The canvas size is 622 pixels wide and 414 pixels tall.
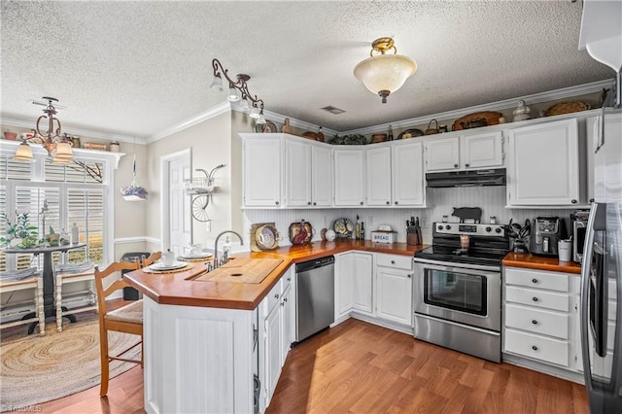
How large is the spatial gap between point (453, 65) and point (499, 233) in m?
1.81

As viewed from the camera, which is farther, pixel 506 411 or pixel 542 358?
pixel 542 358

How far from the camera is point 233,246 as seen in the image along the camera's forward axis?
129 inches

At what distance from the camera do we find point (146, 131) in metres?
4.61

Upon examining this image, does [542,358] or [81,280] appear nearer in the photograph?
[542,358]

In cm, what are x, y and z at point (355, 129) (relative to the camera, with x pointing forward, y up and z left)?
(454, 117, -67)

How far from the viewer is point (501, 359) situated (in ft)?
8.95

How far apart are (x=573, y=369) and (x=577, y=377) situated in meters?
0.11

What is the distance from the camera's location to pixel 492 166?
3098 mm

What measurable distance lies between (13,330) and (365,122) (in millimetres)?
5060

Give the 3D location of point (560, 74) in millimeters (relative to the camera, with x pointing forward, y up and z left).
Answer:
(2627, 1157, -2175)

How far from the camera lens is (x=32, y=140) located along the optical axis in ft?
12.5

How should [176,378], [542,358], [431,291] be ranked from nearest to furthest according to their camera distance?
[176,378], [542,358], [431,291]

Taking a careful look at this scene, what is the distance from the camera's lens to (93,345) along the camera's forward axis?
3.16 metres

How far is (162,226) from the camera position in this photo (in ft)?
15.0

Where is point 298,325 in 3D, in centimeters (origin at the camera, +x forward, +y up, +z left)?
(302, -118, 12)

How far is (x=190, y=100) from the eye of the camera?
3236 mm

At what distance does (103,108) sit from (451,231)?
4286 mm

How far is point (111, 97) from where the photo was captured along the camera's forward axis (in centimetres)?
314

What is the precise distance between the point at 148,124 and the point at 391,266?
376cm

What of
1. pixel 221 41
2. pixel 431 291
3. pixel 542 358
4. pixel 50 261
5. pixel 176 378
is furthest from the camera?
pixel 50 261

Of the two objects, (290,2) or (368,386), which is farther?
(368,386)

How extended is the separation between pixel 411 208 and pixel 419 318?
1.38m
